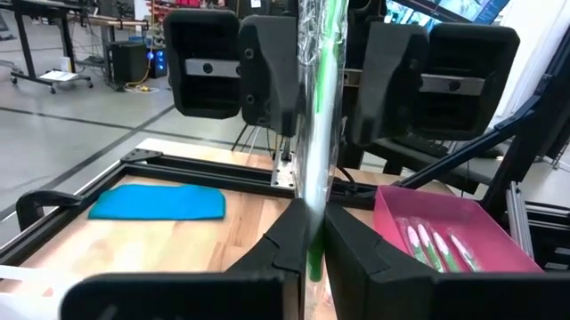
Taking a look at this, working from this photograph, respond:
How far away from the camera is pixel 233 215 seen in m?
0.485

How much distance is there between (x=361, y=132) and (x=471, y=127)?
0.104 metres

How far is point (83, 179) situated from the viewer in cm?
195.2

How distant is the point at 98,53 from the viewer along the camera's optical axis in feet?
13.654

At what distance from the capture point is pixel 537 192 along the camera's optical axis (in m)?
2.611

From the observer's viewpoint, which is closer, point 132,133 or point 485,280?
point 485,280

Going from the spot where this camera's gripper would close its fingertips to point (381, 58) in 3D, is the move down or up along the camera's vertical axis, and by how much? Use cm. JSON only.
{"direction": "up", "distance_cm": 6.6}

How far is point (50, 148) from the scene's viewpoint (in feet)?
7.313

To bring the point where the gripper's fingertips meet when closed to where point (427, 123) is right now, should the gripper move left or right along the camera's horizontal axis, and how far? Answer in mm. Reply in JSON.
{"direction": "right", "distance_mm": 74}

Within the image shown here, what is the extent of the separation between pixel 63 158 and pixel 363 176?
2.354m

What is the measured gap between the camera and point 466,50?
154 millimetres

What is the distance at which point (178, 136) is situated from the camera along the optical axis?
2808 millimetres

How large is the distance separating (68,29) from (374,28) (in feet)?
14.490

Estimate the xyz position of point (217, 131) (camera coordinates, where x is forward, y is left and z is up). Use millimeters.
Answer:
(3065, 741, 335)

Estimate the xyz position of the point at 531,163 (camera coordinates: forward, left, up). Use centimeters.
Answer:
(50.8, -43.4, -0.1)

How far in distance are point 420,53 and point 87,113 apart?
3.555m

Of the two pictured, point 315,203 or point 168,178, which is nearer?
point 315,203

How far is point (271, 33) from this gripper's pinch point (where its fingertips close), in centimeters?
8.8

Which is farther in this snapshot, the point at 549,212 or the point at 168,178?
the point at 549,212

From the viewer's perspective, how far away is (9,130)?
2.377 m

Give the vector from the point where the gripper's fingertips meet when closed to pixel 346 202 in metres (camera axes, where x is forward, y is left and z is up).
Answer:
(0.450, -0.103, -0.058)

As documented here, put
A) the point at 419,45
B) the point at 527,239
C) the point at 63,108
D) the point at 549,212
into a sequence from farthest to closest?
the point at 63,108 → the point at 549,212 → the point at 527,239 → the point at 419,45

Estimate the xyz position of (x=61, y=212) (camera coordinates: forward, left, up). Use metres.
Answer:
(0.407, 0.322, -0.072)

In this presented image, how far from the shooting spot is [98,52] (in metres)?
4.160

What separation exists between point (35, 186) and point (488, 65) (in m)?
2.381

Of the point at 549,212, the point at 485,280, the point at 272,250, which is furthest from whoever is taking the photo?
the point at 549,212

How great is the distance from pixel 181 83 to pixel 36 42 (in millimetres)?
5324
